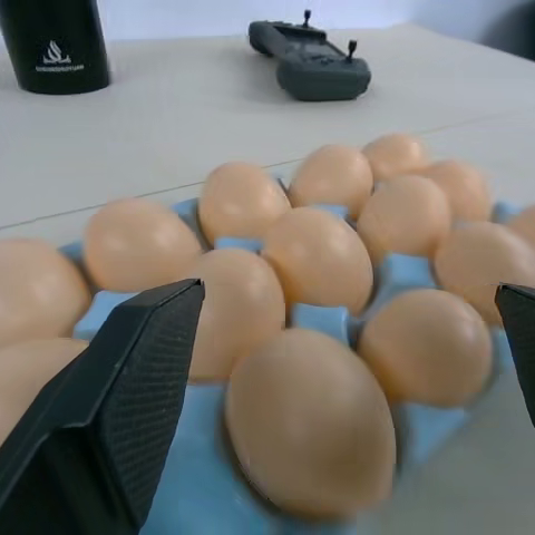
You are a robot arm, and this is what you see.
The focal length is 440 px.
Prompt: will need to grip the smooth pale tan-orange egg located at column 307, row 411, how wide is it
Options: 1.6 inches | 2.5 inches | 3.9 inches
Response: 1.6 inches

